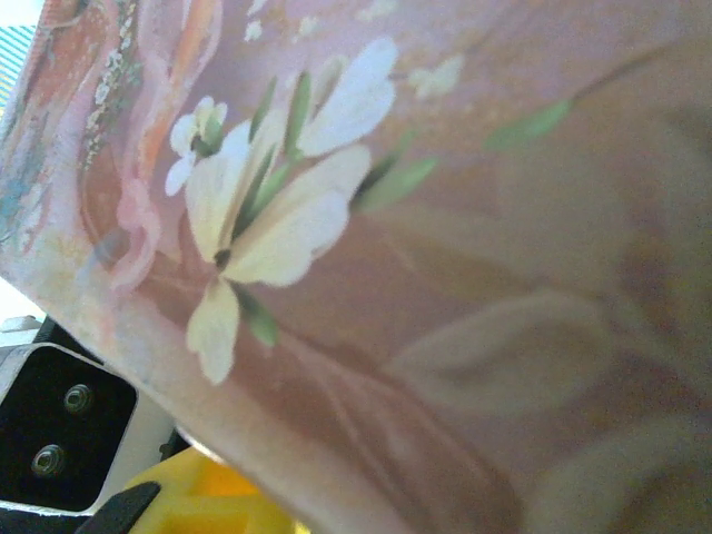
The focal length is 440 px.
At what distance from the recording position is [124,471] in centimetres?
13.9

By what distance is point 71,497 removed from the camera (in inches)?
4.95

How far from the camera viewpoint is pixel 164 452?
0.154 m

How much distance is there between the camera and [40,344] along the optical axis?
124 millimetres

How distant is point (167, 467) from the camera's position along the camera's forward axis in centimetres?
7.0

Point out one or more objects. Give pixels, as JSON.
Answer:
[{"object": "pink floral tin", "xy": [445, 223]}]

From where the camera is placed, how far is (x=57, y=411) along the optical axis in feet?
0.408

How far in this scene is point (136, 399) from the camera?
14.4 centimetres

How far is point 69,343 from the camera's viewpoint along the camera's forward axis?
5.21 inches
